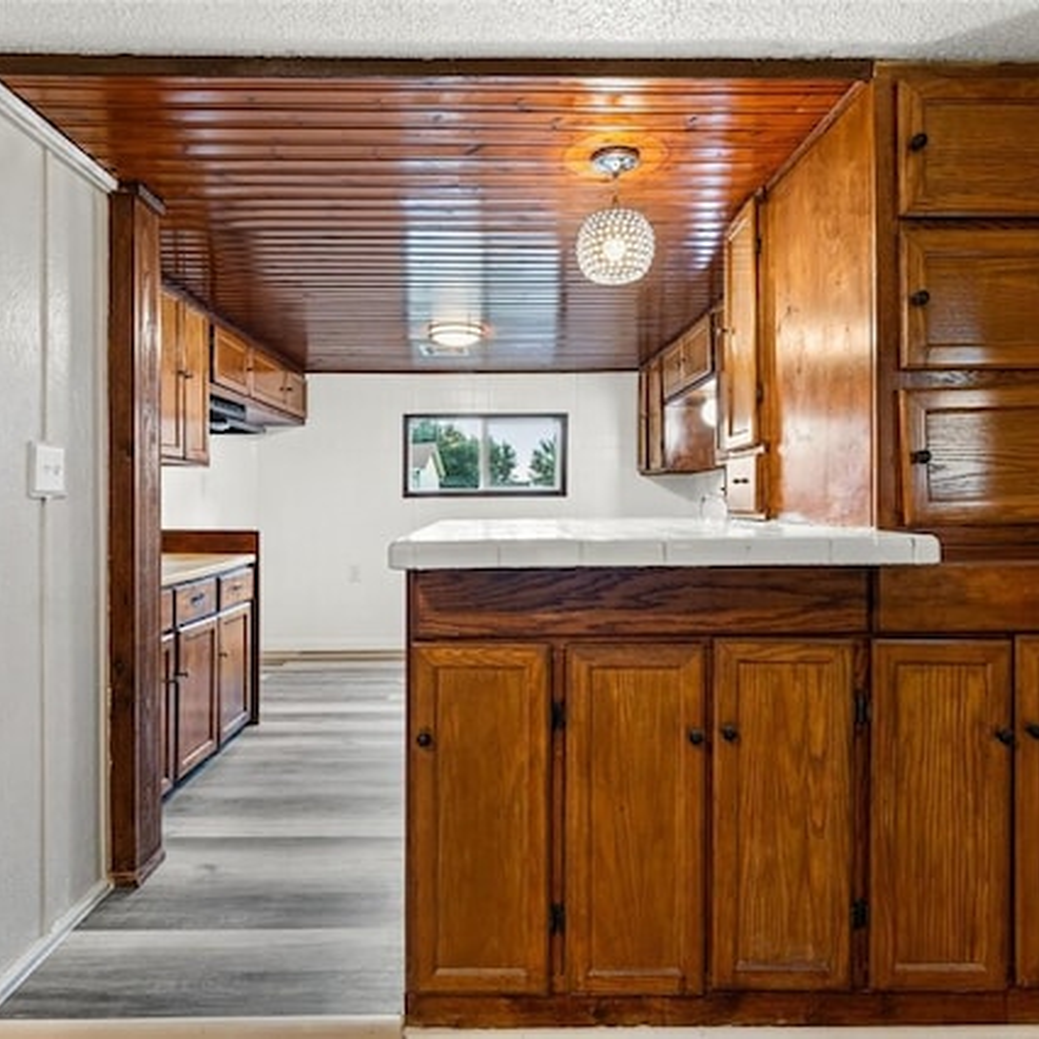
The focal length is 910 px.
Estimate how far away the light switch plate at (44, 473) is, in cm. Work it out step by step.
Edge pixels: (46, 442), (46, 498)
Real size ≈ 13.1 cm
Apparent size = 498 − 442 = 56 px
Distance from the camera = focal length × real size ÷ apparent size = 910 × 13.1 ÷ 56 = 212.9 cm
